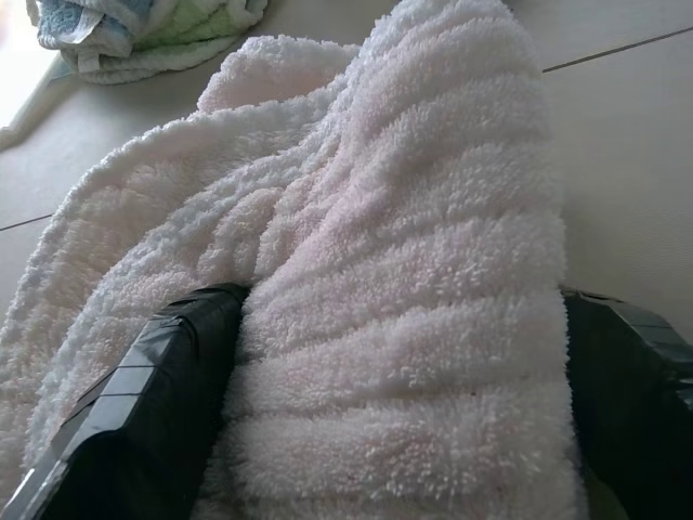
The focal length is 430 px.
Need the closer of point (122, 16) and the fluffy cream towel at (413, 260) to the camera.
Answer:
the fluffy cream towel at (413, 260)
